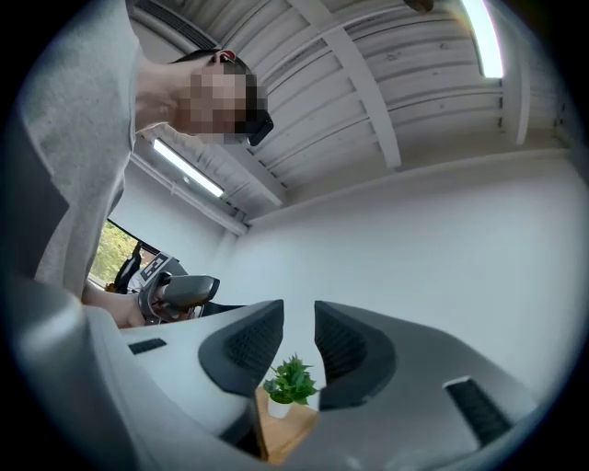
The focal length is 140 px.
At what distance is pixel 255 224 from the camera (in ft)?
8.83

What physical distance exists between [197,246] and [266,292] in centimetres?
219.9

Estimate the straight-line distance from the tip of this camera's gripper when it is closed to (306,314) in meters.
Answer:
1.32

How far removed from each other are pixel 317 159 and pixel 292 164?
1.193 feet

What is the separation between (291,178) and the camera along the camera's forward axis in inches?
78.46

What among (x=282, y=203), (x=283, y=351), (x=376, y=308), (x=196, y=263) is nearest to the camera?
(x=376, y=308)

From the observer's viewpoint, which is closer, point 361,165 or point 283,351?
point 283,351

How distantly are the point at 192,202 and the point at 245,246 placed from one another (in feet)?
4.13

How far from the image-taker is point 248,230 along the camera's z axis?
2733 millimetres

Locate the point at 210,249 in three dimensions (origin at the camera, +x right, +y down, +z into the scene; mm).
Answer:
(-1991, 377, 2943)

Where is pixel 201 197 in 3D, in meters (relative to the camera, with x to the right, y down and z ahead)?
(-1.689, -0.654, 2.167)

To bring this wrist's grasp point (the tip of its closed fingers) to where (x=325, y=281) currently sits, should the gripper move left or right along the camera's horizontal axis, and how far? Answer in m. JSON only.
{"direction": "right", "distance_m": 0.291}

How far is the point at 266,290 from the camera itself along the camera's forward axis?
1671 mm

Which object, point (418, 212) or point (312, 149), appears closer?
point (418, 212)

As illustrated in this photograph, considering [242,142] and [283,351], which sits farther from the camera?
[242,142]

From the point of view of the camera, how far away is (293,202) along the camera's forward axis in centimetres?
200.9

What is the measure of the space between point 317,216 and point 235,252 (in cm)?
189.5

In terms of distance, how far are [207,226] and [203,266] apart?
0.92 m

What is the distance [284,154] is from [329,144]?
0.59m

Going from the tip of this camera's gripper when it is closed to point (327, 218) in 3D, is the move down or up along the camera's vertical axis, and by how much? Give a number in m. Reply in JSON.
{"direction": "up", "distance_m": 0.232}

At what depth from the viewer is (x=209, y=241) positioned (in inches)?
115.74

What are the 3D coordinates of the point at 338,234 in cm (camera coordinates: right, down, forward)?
(44.8, 0.4, 141.0)

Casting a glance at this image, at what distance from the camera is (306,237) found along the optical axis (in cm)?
167.0

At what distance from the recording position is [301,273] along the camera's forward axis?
1.47m

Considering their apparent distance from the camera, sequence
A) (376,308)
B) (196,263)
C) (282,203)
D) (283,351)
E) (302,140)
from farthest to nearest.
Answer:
(196,263)
(282,203)
(302,140)
(283,351)
(376,308)

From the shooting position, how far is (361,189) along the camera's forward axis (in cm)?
145.7

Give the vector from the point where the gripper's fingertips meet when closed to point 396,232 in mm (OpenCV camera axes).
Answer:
(876, -65, 935)
